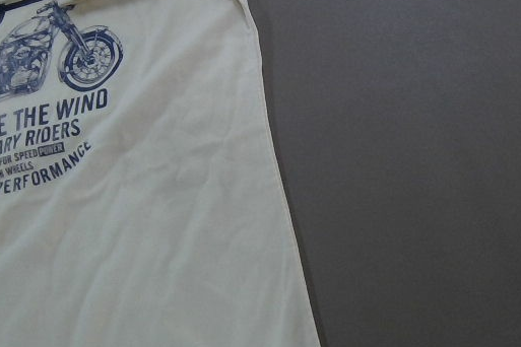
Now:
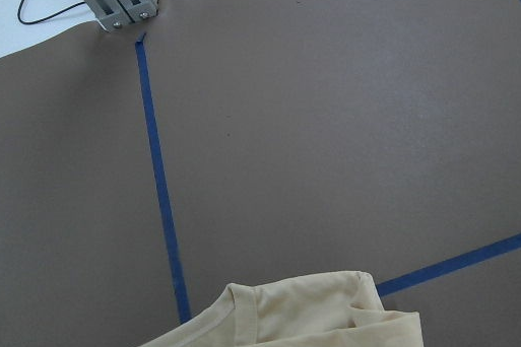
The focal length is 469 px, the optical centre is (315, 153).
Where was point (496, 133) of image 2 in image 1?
out of view
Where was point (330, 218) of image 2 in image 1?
out of view
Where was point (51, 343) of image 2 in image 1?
out of view
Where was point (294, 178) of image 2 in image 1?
out of view
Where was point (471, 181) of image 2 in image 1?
out of view
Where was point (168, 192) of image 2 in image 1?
out of view
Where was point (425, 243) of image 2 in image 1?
out of view
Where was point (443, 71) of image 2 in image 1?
out of view
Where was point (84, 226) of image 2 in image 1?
out of view
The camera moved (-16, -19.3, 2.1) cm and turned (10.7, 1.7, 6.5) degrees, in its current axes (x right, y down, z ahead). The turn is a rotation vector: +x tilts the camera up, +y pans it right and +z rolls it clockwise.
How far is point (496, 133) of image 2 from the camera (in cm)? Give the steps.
Same point in image 1: out of view, so can't triangulate
Depth by eye ≈ 41.1 cm
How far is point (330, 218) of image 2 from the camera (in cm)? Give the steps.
Same point in image 1: out of view, so can't triangulate
Depth by eye ≈ 40.3 cm
